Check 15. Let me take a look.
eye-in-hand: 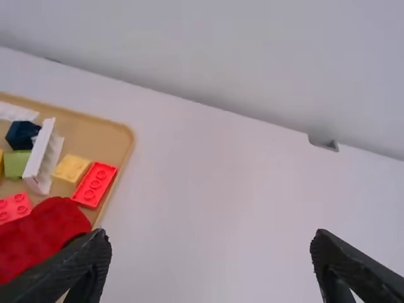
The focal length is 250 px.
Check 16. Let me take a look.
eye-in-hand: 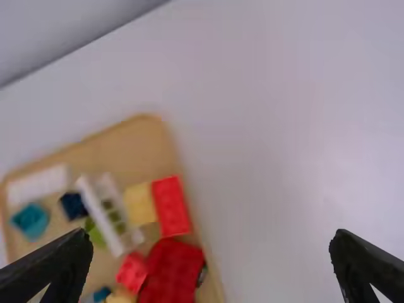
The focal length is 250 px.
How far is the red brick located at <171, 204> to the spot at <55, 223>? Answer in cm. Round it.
Roughly 18 cm in a straight line.
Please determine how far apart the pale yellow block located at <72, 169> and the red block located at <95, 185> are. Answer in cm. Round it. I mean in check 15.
Roughly 3 cm.
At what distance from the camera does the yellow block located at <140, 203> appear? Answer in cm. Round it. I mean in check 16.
Somewhere near 28 cm.
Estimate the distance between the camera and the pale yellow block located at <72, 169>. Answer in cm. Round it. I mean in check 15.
Close to 31 cm.
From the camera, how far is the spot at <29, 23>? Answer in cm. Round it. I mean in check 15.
It's about 44 cm away.
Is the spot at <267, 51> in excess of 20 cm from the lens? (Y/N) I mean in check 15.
Y.
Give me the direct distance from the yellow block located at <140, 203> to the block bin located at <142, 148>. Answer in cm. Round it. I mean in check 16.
Somewhere around 7 cm.
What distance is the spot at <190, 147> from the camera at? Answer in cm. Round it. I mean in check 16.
Depth: 29 cm.
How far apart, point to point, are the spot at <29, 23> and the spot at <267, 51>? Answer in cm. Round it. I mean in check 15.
Roughly 43 cm in a straight line.
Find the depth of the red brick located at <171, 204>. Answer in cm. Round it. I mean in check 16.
About 27 cm from the camera.
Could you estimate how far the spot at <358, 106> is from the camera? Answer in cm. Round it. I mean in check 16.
Looks like 25 cm.
